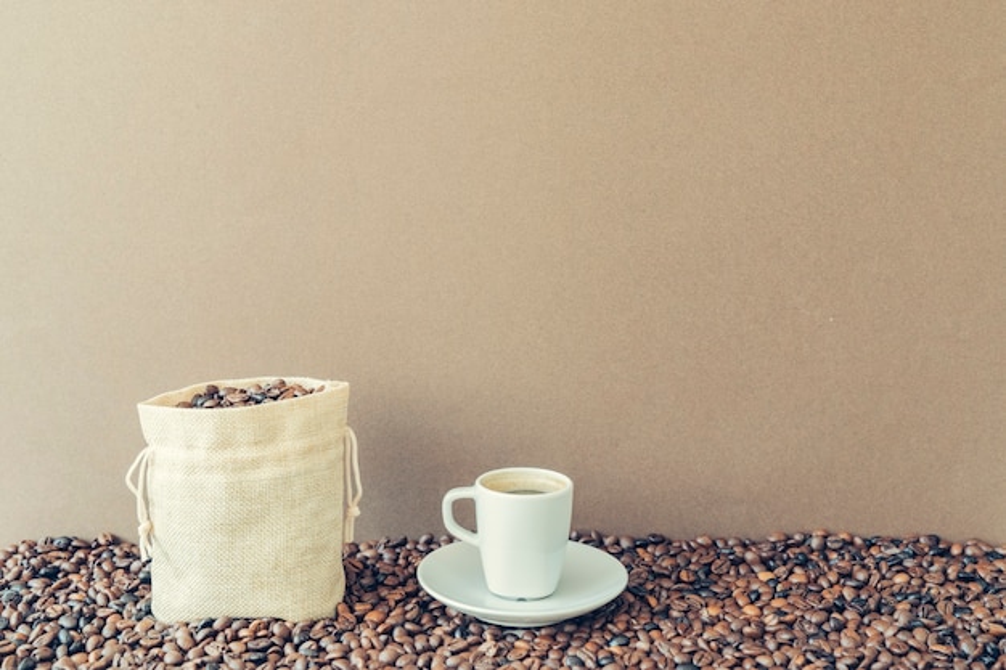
Width-wise, the white ceramic cup comes in at 2.6 inches.
The estimated length of the cup rim is 2.2 inches.
End to end, the white saucer spans about 4.7 inches.
